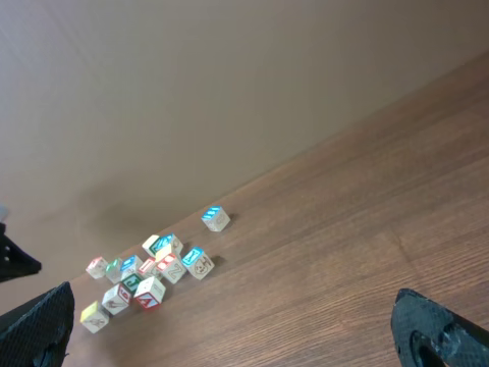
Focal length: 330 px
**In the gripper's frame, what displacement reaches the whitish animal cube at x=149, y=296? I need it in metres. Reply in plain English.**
It's 0.120m to the left, 0.268m down and 0.285m forward.

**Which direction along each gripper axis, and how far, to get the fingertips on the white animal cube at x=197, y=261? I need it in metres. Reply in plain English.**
Measured from the fingertips in the gripper frame, the white animal cube at x=197, y=261 lies 0.052m to the left, 0.219m down and 0.301m forward.

